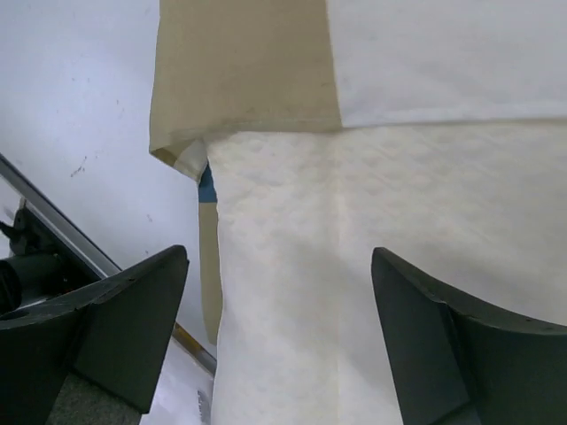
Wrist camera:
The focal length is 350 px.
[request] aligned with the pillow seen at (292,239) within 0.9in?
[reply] No
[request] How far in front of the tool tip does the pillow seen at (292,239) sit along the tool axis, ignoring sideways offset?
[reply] 4.7cm
